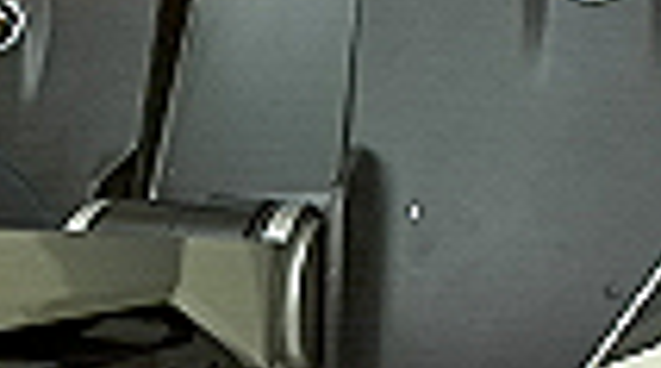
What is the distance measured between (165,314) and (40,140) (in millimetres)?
319

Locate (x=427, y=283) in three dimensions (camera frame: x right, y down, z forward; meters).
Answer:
(0.066, 0.069, 0.386)

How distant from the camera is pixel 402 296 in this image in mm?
387

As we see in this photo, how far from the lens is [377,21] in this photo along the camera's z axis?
456 millimetres

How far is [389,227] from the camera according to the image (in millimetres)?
404

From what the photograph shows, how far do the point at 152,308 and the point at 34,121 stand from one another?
1.123 feet

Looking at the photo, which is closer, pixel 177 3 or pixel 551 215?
pixel 551 215

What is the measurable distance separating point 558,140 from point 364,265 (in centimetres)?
15.9

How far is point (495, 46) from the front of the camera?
16.55 inches

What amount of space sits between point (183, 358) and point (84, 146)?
0.297 metres

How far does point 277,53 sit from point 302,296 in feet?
0.835

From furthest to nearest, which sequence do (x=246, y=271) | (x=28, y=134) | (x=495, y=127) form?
(x=28, y=134), (x=495, y=127), (x=246, y=271)

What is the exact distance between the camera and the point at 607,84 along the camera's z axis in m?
0.392

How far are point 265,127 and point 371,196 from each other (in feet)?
0.431

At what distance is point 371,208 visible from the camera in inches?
16.27

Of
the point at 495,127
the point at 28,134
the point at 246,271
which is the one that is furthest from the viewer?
the point at 28,134

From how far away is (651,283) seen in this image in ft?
1.148

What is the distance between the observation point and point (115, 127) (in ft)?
1.662

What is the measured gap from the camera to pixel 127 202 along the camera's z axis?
38.9cm

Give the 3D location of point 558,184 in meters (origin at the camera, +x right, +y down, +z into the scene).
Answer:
(0.154, 0.000, 0.385)

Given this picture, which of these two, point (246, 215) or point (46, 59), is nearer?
point (246, 215)

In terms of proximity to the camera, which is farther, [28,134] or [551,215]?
[28,134]

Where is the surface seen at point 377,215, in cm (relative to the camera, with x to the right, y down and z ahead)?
(3.4, 2.3, 41.0)
